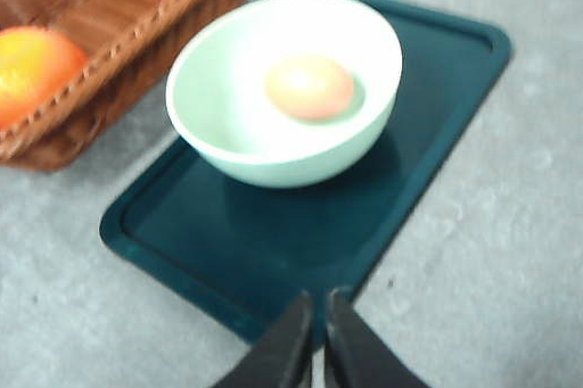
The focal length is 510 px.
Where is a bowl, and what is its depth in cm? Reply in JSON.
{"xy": [220, 107], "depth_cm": 32.8}
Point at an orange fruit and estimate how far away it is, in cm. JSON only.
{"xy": [17, 67], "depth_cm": 31.8}
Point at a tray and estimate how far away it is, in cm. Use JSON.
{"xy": [235, 246], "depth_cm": 29.9}
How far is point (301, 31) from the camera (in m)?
0.336
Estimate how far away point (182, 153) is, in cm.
34.8
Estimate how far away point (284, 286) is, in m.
0.279
